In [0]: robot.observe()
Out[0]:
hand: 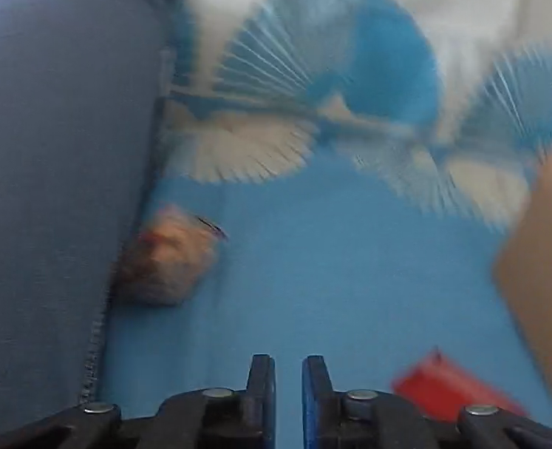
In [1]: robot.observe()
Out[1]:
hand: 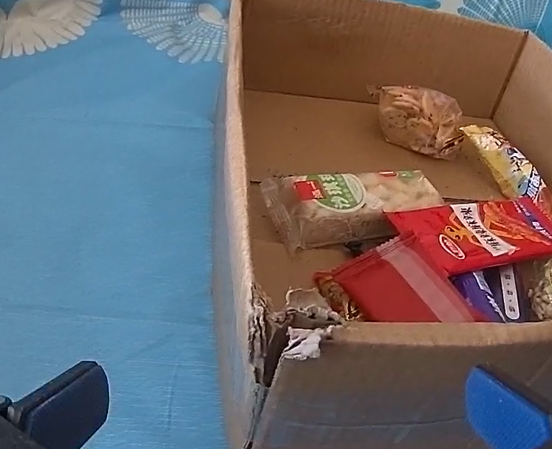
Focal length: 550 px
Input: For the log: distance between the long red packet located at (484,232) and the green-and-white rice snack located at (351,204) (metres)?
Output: 0.092 meters
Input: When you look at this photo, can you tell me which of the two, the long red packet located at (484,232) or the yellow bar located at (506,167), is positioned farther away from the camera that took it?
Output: the yellow bar
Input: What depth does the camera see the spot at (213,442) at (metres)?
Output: 0.268 meters
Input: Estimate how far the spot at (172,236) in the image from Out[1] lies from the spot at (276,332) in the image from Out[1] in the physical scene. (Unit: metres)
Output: 0.213 meters
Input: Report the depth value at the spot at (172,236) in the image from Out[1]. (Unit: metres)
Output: 0.375 meters
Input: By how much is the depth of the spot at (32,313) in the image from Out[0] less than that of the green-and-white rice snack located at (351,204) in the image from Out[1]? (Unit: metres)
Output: 0.186 meters
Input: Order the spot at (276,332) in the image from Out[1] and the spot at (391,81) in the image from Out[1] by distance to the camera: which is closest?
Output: the spot at (276,332) in the image from Out[1]
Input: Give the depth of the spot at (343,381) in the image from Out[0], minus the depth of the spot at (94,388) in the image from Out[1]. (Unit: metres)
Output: 0.200 meters
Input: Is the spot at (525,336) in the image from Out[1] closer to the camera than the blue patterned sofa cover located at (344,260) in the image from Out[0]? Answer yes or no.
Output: yes
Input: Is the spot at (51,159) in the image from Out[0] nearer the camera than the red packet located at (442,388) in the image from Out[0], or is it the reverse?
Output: the spot at (51,159) in the image from Out[0]
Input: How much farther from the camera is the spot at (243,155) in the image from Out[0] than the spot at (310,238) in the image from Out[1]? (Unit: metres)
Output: 0.229 meters
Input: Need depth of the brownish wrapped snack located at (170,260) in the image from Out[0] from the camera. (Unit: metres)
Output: 0.321 meters
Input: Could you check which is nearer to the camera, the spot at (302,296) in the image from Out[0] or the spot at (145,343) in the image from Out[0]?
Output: the spot at (145,343) in the image from Out[0]
